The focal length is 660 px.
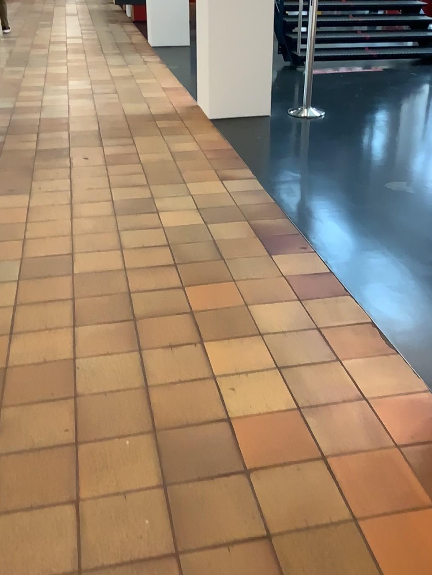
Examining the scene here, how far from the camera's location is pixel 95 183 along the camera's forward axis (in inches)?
172

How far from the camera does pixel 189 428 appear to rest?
7.31 ft

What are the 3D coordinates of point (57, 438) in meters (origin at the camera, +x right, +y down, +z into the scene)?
(-0.51, 0.49, 2.19)

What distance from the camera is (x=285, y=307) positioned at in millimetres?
2938

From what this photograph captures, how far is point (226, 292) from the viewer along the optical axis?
306 cm

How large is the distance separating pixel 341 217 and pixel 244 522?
7.71 feet

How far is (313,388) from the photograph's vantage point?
242cm

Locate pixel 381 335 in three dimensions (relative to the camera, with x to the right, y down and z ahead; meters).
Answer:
(0.69, 0.20, 2.76)

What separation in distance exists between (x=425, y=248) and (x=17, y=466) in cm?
235

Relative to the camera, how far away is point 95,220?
12.5ft

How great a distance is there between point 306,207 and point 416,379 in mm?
1741

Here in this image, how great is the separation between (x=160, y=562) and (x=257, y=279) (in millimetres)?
1642

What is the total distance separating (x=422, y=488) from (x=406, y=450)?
0.52 feet

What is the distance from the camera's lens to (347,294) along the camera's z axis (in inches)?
120

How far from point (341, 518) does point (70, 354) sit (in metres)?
1.25

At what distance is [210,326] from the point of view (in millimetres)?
2797

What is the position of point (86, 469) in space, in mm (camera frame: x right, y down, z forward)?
(-396, 554, 2065)

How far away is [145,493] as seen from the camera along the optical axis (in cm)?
197
